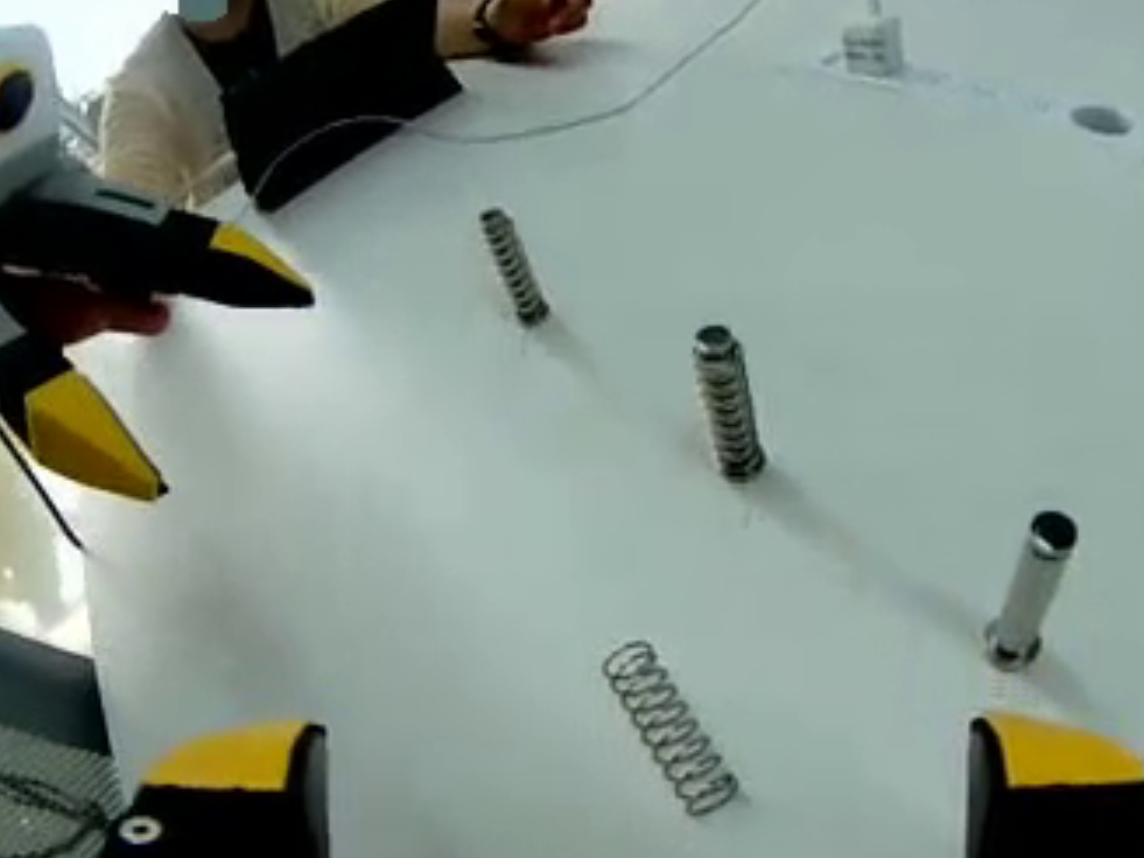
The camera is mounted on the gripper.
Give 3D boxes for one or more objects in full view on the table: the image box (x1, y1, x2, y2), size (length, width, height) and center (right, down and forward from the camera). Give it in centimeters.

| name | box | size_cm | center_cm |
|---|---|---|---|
| metal cylindrical pin | [983, 511, 1078, 669] | [1.3, 1.1, 5.7] | [10.8, 4.5, 15.0] |
| metal cylindrical pin | [693, 326, 766, 483] | [1.5, 0.9, 5.6] | [5.0, -0.5, 22.7] |

